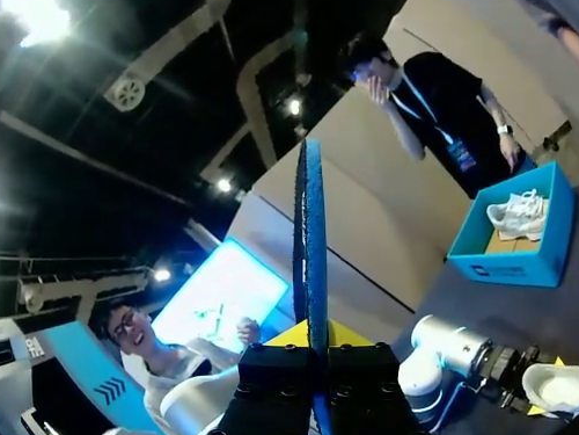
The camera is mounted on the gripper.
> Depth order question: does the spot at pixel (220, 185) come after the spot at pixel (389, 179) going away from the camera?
Yep
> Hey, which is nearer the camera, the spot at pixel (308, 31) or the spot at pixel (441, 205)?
spot at pixel (441, 205)
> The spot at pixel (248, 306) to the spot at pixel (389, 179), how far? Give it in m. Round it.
1.6
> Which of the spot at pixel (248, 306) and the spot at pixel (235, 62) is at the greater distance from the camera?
spot at pixel (235, 62)
